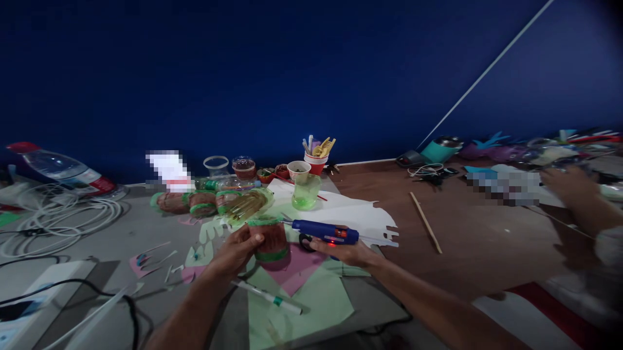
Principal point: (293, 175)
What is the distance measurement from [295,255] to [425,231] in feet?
1.06

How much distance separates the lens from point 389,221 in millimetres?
399

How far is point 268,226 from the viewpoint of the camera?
0.27 meters

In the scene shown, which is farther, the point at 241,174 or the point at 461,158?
the point at 461,158

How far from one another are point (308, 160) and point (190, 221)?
0.39m

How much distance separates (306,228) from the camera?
24.8 cm

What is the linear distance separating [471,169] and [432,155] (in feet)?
0.58

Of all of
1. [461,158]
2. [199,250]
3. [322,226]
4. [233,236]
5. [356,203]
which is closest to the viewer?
[322,226]

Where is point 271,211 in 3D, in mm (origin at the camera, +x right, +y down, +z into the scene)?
(-60, 129, 414)

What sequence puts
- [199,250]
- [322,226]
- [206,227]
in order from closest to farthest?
[322,226] → [199,250] → [206,227]

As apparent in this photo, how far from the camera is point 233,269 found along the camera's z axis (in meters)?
0.25

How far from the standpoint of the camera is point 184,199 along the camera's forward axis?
396 millimetres

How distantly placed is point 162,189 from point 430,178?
90.1cm

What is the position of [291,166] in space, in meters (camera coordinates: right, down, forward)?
(-0.007, -0.040, 0.515)

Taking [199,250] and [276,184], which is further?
[276,184]

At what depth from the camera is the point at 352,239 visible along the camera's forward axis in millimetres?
227

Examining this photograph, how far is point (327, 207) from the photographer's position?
43.2 centimetres

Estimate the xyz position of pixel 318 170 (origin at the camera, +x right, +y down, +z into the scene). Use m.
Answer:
(0.081, -0.022, 0.515)

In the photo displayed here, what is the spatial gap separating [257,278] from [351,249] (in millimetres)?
202

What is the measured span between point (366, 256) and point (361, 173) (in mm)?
393

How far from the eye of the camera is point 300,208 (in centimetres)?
41.9

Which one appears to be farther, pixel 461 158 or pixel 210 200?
pixel 461 158

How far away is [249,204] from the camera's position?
13.80 inches
